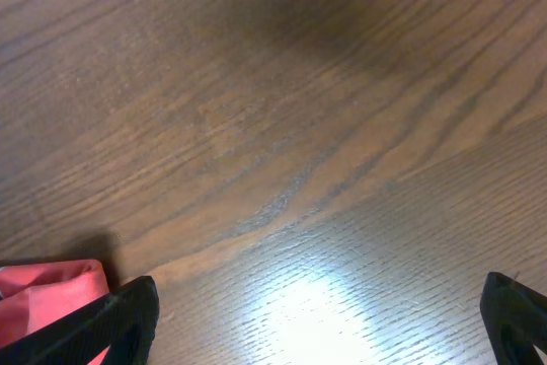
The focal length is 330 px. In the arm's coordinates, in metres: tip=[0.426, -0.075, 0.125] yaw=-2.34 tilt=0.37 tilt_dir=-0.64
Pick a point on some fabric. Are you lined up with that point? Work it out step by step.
Fabric: at (44, 290)
Spot straight below the gripper: (327, 218)
Gap right in the image: about -0.188 m
Gap up in the image: about -0.046 m
Image right, in the arm's axes = (cos(yaw), sin(yaw)) = (cos(-2.34), sin(-2.34)) = (-0.696, -0.718)
Image up, in the arm's axes = (-sin(yaw), cos(yaw)) = (0.718, -0.696)
Move = gap right * image right + gap up * image up = -0.188 * (-0.696, -0.718) + (-0.046) * (0.718, -0.696) = (0.098, 0.167) m
Goal = tip + move = (0.426, -0.075) + (0.098, 0.167) = (0.524, 0.092) m
Length of the move = sqrt(0.098^2 + 0.167^2) = 0.194 m
Lined up (within 0.02 m)? 0.194 >= 0.02, so no
